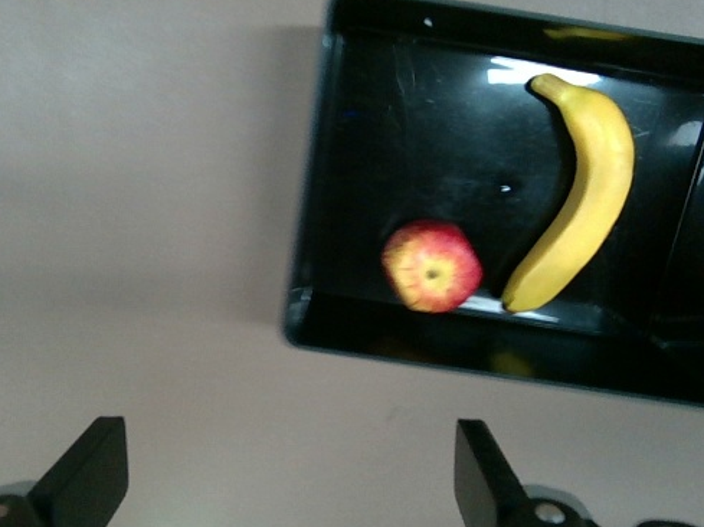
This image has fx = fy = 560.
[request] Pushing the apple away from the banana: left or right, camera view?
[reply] left
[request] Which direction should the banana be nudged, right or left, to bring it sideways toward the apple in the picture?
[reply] left
